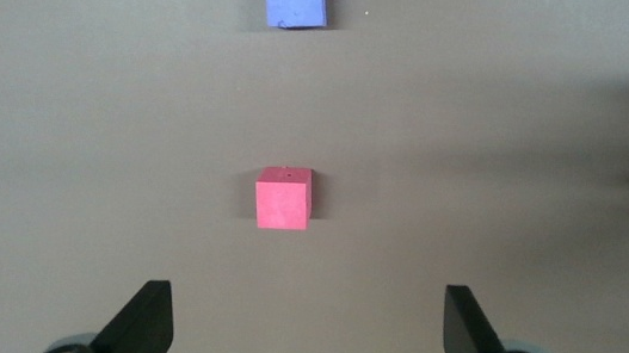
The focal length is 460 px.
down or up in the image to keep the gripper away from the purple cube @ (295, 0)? Down.
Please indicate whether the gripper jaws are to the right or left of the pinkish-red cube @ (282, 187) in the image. Right.
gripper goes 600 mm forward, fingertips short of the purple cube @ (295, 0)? No.
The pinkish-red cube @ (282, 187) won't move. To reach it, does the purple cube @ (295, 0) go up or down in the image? Down.
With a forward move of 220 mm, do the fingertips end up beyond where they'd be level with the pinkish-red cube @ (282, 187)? No.
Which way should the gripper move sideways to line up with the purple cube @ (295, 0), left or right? Left.
